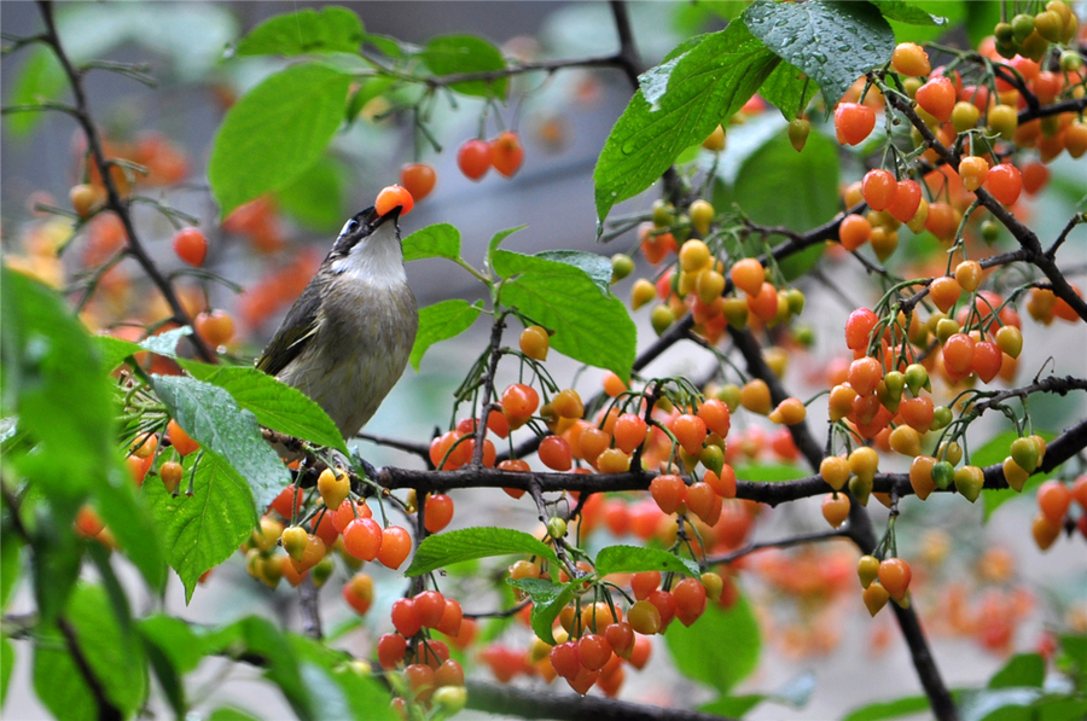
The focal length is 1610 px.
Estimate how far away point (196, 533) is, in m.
0.54
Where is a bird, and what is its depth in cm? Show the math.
Position in the image: (350, 324)
Edges: (324, 408), (389, 210)
Size in the image = sqrt((389 - 324)**2 + (408 - 210)**2) = 208 px
True size ~ 10.0 cm
Depth = focal length * true size / size in the image = 1610 * 10.0 / 208 = 77.4 cm
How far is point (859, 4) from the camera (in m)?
0.52
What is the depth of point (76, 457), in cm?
40.5
